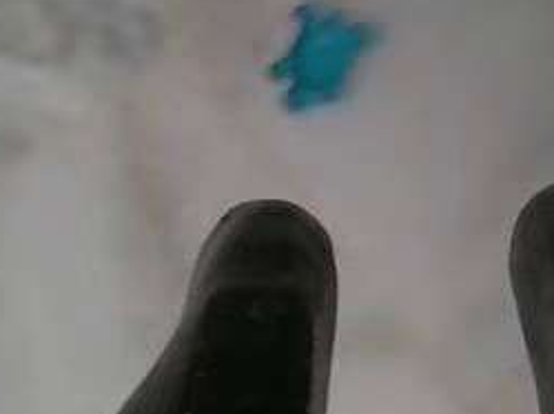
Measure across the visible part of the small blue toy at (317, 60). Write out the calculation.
Actual size ≈ 9.8 cm
Endpoints: (293, 109), (342, 10)
Size in pixels = √((342 − 293)² + (109 − 10)²) = 110 px
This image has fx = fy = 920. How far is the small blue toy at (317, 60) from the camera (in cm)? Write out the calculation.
Distance = focal length × actual size ÷ size in pixels = 920 × 9.8 ÷ 110 = 82.0 cm
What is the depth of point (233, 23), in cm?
82.1
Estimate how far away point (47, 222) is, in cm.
81.7
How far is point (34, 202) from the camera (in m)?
0.824
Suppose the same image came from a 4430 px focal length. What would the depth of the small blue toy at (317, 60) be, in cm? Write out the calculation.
Distance = focal length × actual size ÷ size in pixels = 4430 × 9.8 ÷ 110 = 394.7 cm
